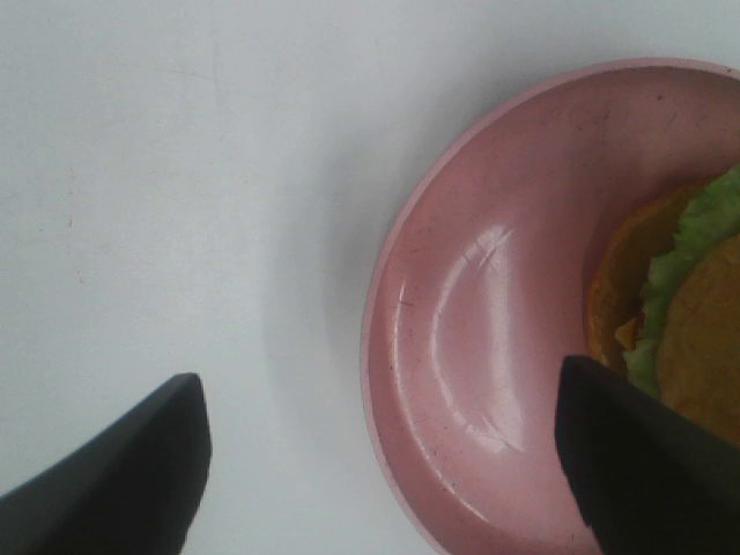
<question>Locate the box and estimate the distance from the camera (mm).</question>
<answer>I can't spot any box.</answer>
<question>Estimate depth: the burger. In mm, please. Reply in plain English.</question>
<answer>The burger sits about 169mm away.</answer>
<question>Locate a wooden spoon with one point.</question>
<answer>I'd need a view that shows the wooden spoon, and this one doesn't.</answer>
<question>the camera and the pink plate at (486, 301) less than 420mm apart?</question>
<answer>yes</answer>
